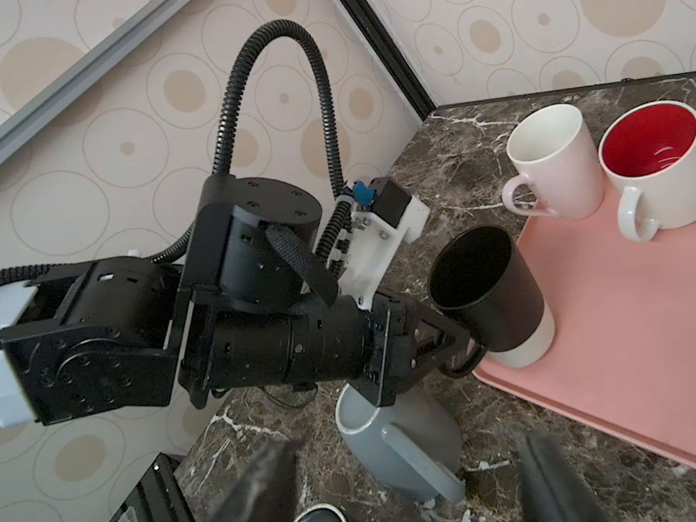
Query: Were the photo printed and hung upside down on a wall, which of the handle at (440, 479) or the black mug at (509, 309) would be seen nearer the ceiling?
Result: the handle
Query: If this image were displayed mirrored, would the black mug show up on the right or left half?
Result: left
